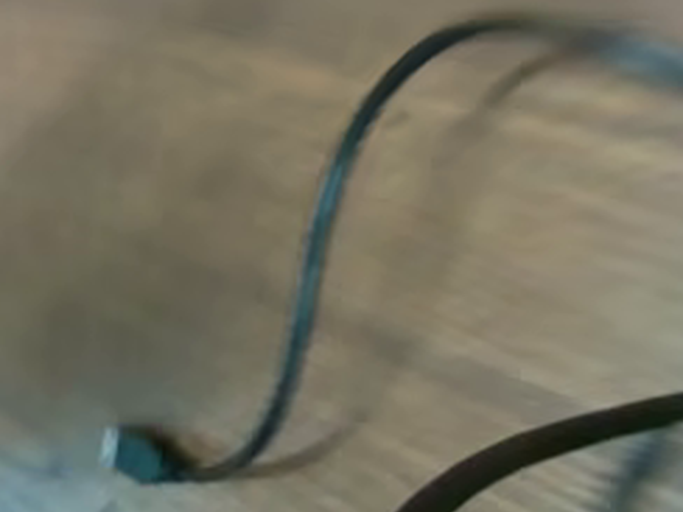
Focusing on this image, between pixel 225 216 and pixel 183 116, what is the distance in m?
0.045

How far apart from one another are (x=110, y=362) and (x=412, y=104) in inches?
5.65

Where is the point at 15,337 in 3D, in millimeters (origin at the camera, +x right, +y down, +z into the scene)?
(-130, 33, 360)

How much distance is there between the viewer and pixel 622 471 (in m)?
0.200

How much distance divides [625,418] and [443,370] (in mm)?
50

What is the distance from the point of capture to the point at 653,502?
194 millimetres

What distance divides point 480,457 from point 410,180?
0.078 metres

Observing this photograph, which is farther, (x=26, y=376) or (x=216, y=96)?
(x=26, y=376)

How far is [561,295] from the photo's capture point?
0.218 m

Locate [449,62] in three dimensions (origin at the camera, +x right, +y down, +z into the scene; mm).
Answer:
(29, -52, 252)

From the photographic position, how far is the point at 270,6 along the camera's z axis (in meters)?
0.301

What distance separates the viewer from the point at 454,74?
0.820 ft

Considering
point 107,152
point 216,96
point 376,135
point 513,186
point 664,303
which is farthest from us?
point 107,152

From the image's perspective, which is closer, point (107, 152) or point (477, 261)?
point (477, 261)

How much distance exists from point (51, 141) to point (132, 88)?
5.1 centimetres

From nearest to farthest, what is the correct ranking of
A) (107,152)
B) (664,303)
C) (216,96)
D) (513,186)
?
(664,303) → (513,186) → (216,96) → (107,152)

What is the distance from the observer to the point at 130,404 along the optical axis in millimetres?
309

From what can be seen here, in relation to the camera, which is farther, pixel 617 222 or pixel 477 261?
pixel 477 261

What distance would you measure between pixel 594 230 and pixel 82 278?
20.0 centimetres

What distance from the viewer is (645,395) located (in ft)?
0.658

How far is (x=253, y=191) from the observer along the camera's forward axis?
290 millimetres

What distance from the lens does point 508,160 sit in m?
0.235

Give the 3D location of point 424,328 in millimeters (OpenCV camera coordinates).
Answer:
(22, 20, 240)
